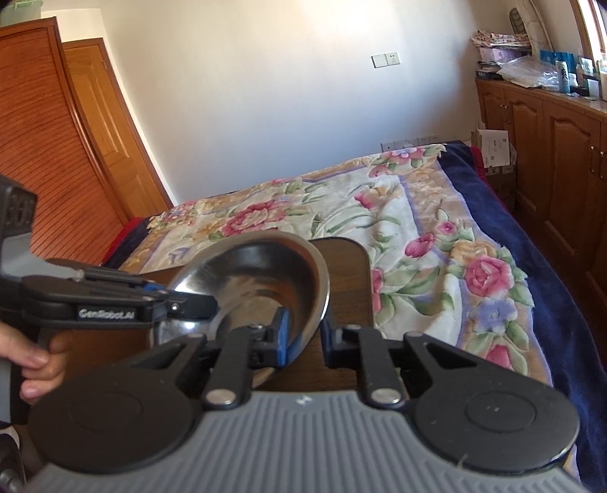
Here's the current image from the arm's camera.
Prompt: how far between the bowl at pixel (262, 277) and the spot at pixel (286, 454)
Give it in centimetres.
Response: 14.6 cm

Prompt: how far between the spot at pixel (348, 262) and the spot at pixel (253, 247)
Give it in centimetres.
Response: 7.5 cm

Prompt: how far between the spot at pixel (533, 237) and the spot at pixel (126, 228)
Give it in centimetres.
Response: 204.1 cm

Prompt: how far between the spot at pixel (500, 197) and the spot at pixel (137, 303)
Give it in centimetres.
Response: 173.3 cm

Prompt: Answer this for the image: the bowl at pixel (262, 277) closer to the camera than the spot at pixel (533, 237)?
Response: yes

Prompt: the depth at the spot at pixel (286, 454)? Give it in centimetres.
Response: 4.3 cm

